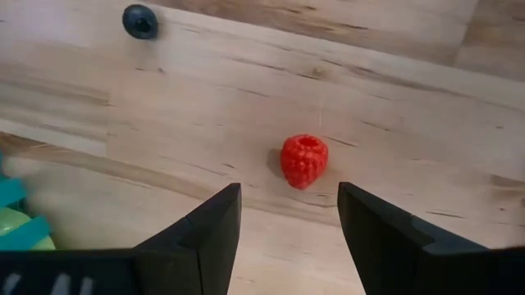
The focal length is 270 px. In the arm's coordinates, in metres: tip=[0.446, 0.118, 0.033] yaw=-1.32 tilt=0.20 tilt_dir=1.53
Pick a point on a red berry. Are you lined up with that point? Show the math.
Red berry: pixel (305, 151)
Spot straight below the gripper: (297, 176)
Error right in the image ≈ 0.003 m
Error up in the image ≈ 0.013 m
Image right, in the arm's axes = (cos(yaw), sin(yaw)) = (cos(-1.32), sin(-1.32)) = (0.248, -0.969)
Image up, in the arm's axes = (-sin(yaw), cos(yaw)) = (0.969, 0.248)
Move = error right × image right + error up × image up = 0.003 × (0.248, -0.969) + 0.013 × (0.969, 0.248) = (0.013, 0.000) m
Target = tip + move = (0.446, 0.118) + (0.013, 0.000) = (0.459, 0.118) m
Length of the move = √(0.013² + 0.000²) = 0.013 m
Lined up (within 0.02 m)? 0.013 < 0.02, so yes
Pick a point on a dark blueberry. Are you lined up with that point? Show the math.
Dark blueberry: pixel (139, 19)
Spot straight below the gripper: (297, 176)
Error right in the image ≈ -0.076 m
Error up in the image ≈ 0.070 m
Image right, in the arm's axes = (cos(yaw), sin(yaw)) = (cos(-1.32), sin(-1.32)) = (0.248, -0.969)
Image up, in the arm's axes = (-sin(yaw), cos(yaw)) = (0.969, 0.248)
Move = error right × image right + error up × image up = -0.076 × (0.248, -0.969) + 0.070 × (0.969, 0.248) = (0.049, 0.091) m
Target = tip + move = (0.446, 0.118) + (0.049, 0.091) = (0.495, 0.209) m
Length of the move = √(0.049² + 0.091²) = 0.103 m
Lined up (within 0.02 m)? 0.103 ≥ 0.02, so no
